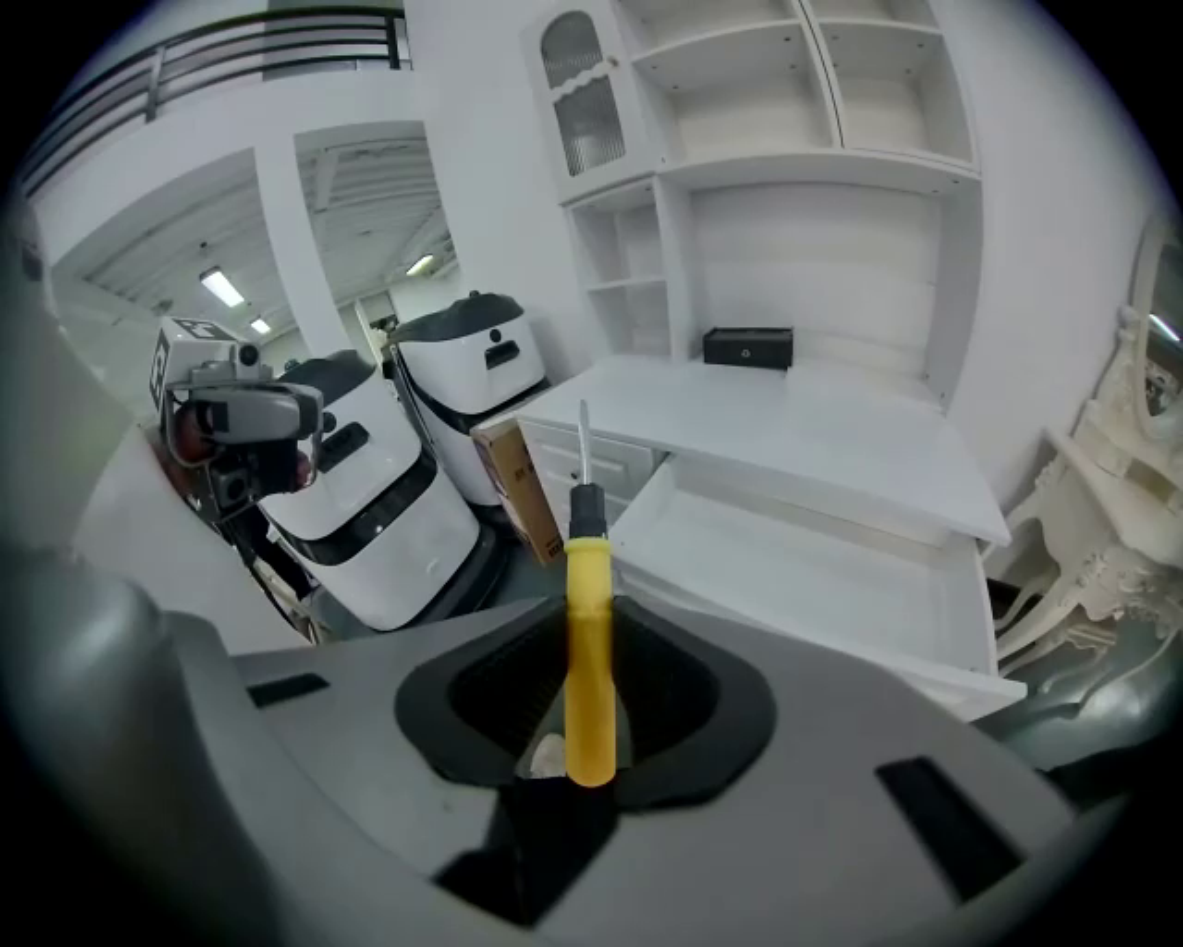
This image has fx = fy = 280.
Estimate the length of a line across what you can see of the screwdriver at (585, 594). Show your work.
Actual size ≈ 1.9 cm
Endpoints: (566, 594), (612, 594)
Size in the image = 612 − 566 = 46 px
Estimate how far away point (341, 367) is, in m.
0.567
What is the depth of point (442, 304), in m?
3.459
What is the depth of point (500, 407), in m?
1.012
